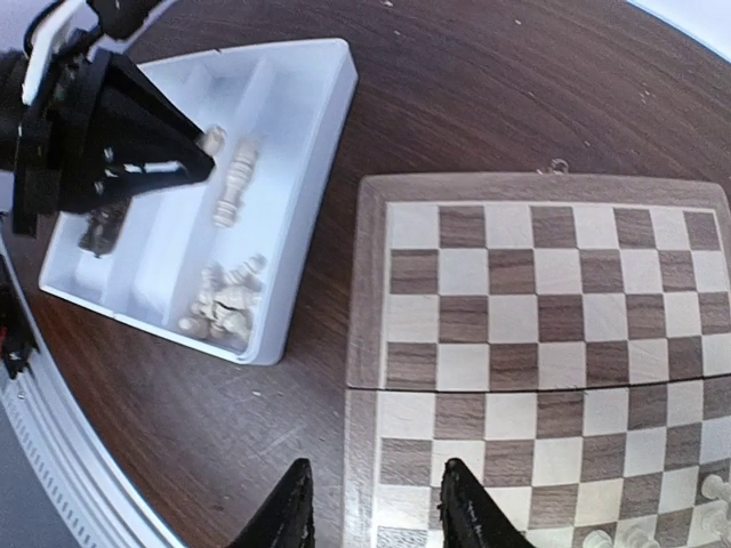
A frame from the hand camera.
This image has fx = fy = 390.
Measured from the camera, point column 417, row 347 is 22.8 cm away.
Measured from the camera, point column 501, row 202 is 24.3 cm away.
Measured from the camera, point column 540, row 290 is 22.3 cm away.
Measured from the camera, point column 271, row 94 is 33.4 cm away.
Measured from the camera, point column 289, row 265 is 26.1 cm away.
